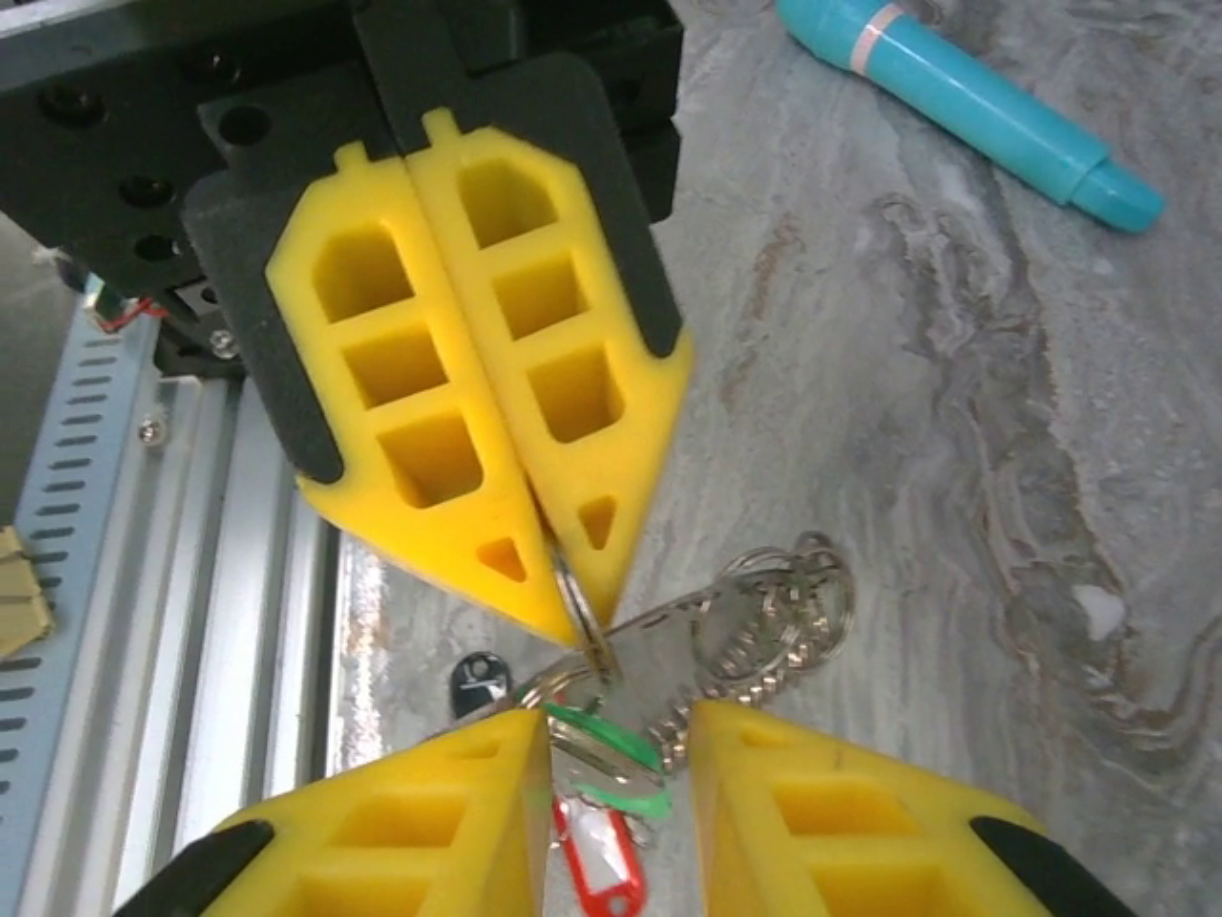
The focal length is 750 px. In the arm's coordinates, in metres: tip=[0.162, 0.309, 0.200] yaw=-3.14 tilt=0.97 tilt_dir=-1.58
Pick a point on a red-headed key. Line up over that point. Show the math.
Red-headed key: pixel (602, 860)
Spot straight below the gripper: (615, 834)
Gap right in the picture ≈ -0.005 m
Gap up in the picture ≈ -0.007 m
Picture right, in the arm's axes = (cos(yaw), sin(yaw)) = (cos(-3.14), sin(-3.14)) = (-1.000, -0.002)
Picture up, in the arm's axes = (-sin(yaw), cos(yaw)) = (0.002, -1.000)
Move = gap right × picture right + gap up × picture up = -0.005 × (-1.000, -0.002) + (-0.007) × (0.002, -1.000) = (0.005, 0.007) m
Goal = tip + move = (0.162, 0.309) + (0.005, 0.007) = (0.167, 0.316) m
Distance to move = √(0.005² + 0.007²) = 0.009 m
Already lined up (within 0.02 m)? 0.009 < 0.02, so yes
